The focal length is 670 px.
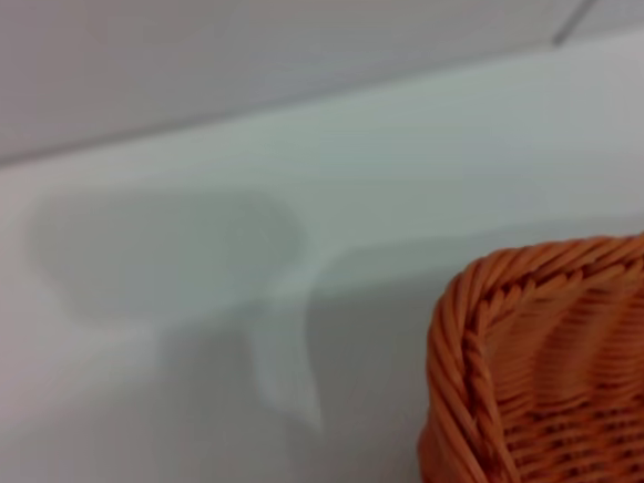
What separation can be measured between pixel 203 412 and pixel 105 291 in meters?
0.076

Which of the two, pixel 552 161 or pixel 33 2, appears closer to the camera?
pixel 33 2

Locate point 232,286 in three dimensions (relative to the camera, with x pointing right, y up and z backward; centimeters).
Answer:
(-4.5, -2.3, -33.8)

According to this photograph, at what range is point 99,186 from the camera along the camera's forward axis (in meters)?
0.349

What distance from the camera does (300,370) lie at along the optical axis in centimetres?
32.8

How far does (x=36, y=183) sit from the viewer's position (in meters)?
0.345

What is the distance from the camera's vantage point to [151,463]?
305 mm

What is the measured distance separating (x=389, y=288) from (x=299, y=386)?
0.065 m

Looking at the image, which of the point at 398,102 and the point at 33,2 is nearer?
the point at 33,2

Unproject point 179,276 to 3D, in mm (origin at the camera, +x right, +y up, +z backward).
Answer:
(-71, -17, -336)

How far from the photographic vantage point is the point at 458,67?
1.281 ft

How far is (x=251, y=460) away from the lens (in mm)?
311

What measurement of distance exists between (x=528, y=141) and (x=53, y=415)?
0.281 meters

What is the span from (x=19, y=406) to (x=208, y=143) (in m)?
0.156

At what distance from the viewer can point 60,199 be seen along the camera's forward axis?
1.128ft

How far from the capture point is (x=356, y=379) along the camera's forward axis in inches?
12.99
